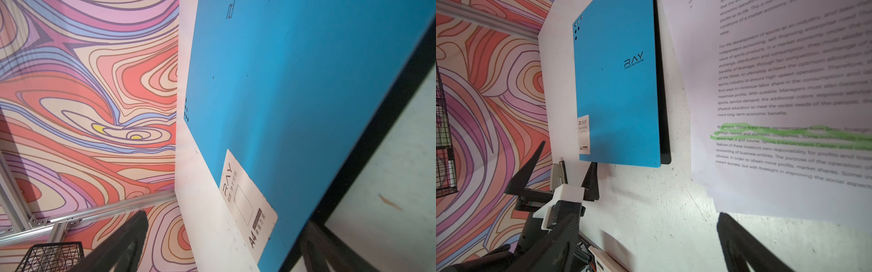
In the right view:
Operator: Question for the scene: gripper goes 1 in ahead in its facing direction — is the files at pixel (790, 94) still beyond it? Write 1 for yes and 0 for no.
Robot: 1
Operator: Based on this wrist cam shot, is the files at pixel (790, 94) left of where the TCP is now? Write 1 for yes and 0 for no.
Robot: 0
